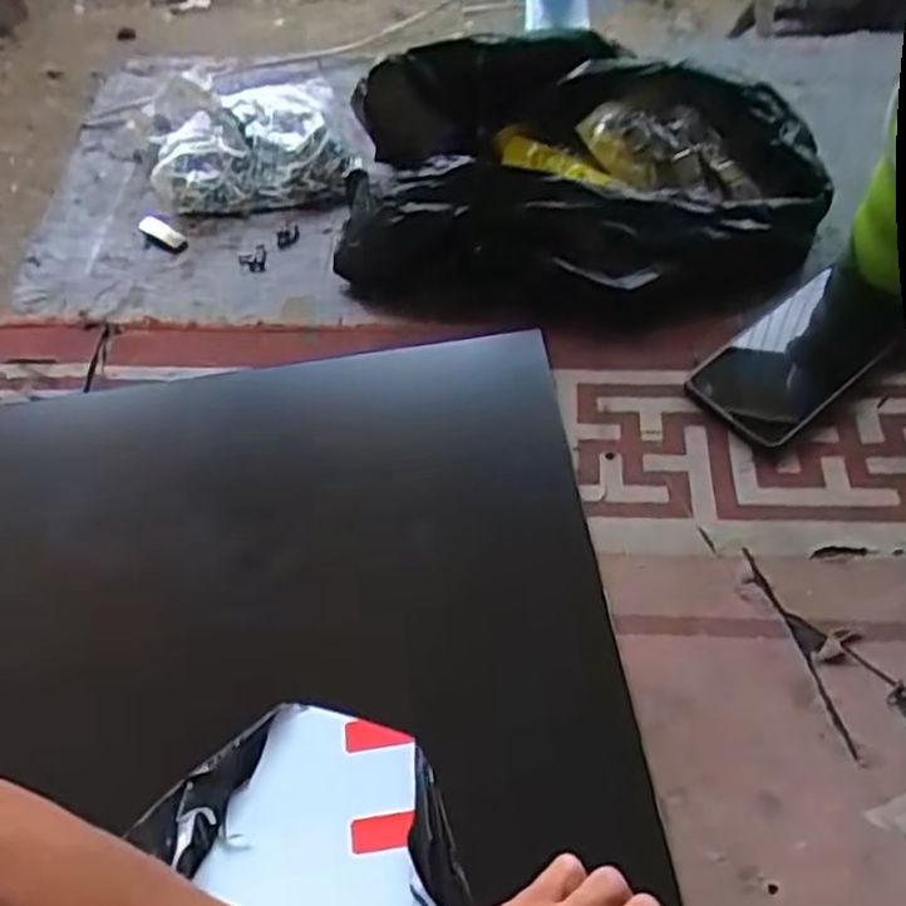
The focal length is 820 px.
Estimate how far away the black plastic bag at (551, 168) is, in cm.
61.6
